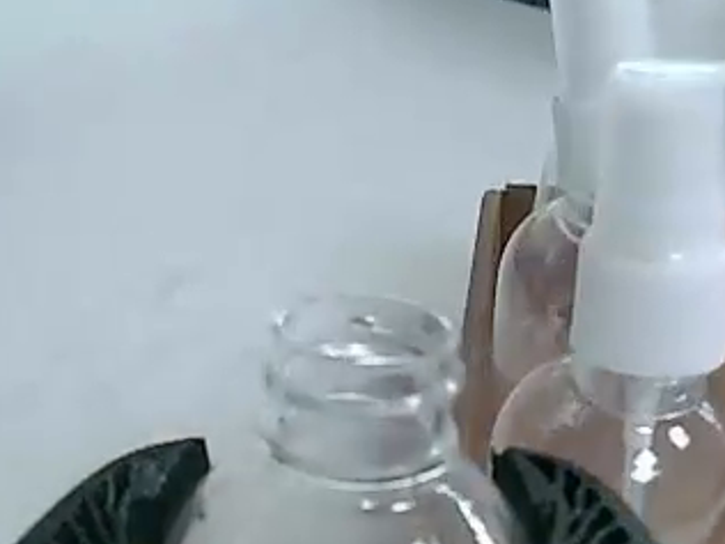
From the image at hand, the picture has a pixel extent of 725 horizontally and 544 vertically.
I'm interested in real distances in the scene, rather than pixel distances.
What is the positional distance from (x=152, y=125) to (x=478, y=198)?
0.163 meters

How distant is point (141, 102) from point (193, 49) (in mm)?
73

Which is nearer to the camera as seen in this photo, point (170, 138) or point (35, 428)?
point (35, 428)

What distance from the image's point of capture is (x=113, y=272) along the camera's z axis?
390 millimetres

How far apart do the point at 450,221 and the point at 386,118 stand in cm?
10.2

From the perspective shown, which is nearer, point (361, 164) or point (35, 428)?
point (35, 428)

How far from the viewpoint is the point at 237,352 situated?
350 millimetres

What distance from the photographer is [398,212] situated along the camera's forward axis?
17.01 inches

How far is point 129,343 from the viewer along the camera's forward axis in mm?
352

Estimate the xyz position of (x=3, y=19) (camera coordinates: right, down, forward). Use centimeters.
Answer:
(-20.6, -14.4, 60.5)

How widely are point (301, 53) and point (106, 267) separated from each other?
0.736 feet

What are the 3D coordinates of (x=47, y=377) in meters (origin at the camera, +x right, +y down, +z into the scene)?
(-0.103, 0.035, 0.337)

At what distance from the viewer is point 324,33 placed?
1.966 ft

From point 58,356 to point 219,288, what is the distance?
65 mm

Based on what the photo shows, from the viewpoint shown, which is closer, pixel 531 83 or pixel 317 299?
pixel 317 299

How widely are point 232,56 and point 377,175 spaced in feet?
0.503

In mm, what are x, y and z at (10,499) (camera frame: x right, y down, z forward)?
(-100, 65, 290)

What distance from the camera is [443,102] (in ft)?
1.715

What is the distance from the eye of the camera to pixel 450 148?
481mm

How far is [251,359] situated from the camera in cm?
34.6

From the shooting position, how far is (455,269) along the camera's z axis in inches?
15.56
